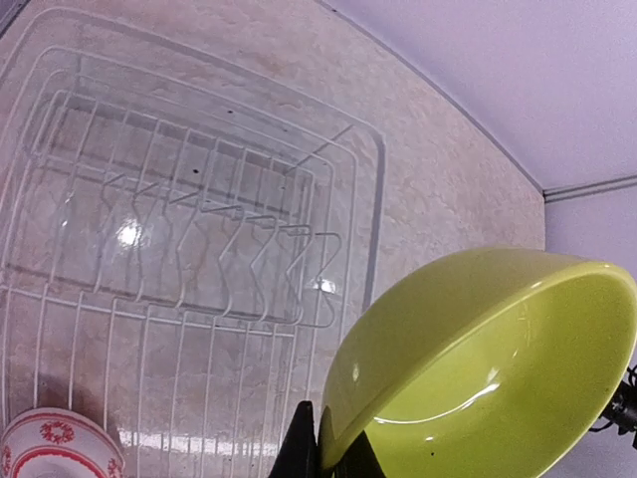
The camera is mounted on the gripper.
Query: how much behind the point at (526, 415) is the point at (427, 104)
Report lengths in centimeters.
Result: About 43.3 centimetres further away.
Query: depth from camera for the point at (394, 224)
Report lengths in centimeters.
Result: It's roughly 46.3 centimetres from the lens.
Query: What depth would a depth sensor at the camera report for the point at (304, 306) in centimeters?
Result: It's about 37.1 centimetres away.
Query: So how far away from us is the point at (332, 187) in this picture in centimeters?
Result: Roughly 41.0 centimetres.
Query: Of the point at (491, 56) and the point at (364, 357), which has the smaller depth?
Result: The closer one is the point at (364, 357).
